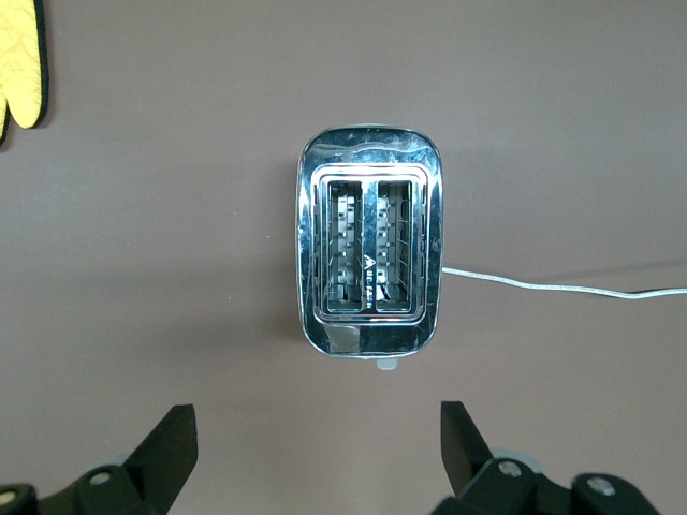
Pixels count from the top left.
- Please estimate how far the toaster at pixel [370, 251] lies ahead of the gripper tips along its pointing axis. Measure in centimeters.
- Still 27.9 centimeters.
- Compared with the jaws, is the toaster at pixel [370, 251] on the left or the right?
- It's right for the toaster at pixel [370, 251].
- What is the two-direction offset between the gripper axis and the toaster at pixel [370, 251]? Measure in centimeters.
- Move 3.9 centimeters to the right and 3.6 centimeters up.
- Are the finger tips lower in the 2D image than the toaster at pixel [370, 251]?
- Yes.
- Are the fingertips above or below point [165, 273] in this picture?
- In the picture, the fingertips are below point [165, 273].
